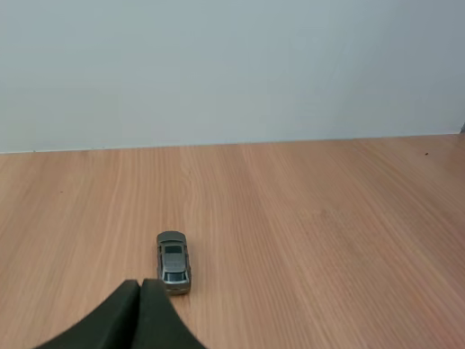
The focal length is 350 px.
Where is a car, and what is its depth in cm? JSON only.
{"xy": [174, 272], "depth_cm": 26.7}
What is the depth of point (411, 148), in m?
0.464
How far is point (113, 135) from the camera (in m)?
0.472
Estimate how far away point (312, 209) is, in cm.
36.2
